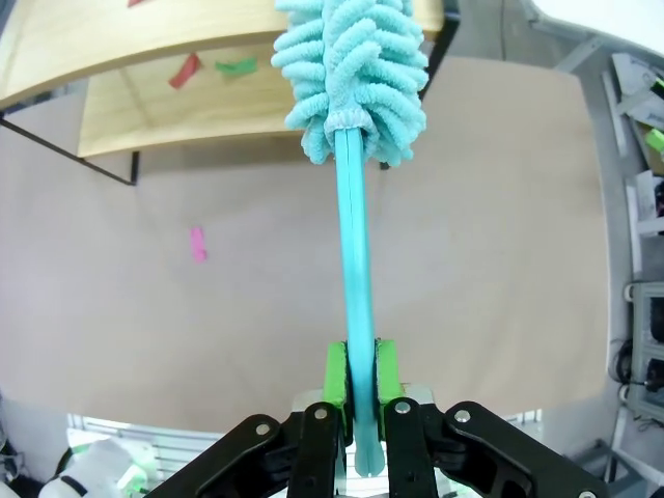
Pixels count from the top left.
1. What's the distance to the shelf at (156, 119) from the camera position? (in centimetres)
Depth: 38.4 cm.
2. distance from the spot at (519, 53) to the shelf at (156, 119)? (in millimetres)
It comes to 1725 mm.
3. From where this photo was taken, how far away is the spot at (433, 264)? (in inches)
Its depth is about 21.4 in.
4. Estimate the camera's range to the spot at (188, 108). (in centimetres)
I'd estimate 38.5 cm.
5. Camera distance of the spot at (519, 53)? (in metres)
Approximately 1.467 m.
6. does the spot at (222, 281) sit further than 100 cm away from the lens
nope
